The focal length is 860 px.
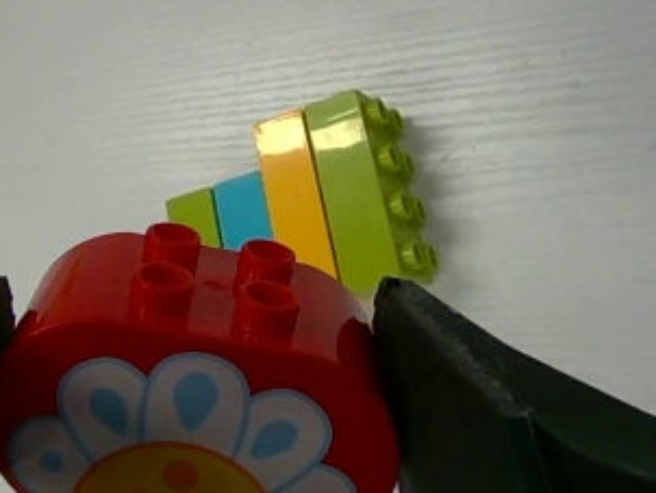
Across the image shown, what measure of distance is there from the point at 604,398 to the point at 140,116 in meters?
0.279

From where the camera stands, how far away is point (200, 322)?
0.409ft

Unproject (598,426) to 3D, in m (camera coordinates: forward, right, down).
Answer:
(0.088, 0.025, 0.017)

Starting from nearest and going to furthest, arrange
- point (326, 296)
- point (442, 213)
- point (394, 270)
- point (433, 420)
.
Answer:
point (433, 420)
point (326, 296)
point (394, 270)
point (442, 213)

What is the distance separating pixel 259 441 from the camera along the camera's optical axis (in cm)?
12.8

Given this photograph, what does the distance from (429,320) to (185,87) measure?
238 mm

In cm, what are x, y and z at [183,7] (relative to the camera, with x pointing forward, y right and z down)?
(34.2, -5.9, -9.8)

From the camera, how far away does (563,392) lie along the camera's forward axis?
9.8 centimetres

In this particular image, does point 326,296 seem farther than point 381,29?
No

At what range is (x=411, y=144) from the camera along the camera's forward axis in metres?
0.299

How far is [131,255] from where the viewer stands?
139 mm

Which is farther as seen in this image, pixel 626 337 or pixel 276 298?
pixel 626 337

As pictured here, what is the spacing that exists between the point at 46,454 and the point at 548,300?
0.618 ft

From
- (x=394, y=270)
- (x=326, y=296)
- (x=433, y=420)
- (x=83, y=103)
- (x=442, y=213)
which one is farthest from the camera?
(x=83, y=103)

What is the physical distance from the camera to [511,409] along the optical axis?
0.092 m

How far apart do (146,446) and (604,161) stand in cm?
19.3

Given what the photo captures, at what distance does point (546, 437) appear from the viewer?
8.4 centimetres

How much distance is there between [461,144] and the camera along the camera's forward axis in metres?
0.293

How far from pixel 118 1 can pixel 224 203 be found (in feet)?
0.407

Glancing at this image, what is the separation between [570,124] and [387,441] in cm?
17.7

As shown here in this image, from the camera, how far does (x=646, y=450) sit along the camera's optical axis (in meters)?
0.081

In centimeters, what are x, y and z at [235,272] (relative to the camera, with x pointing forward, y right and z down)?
(14.1, -1.5, 0.4)

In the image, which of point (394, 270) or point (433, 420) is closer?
point (433, 420)
